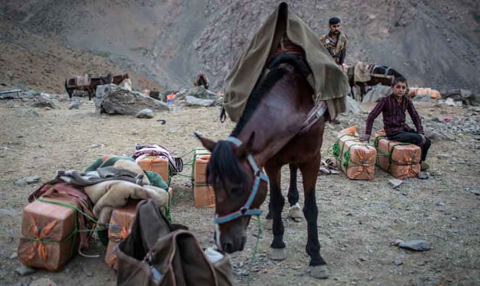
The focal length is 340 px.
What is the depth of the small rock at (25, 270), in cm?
256.4
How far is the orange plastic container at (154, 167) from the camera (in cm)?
377.9
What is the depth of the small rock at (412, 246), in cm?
302.3
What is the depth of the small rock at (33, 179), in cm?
441.4
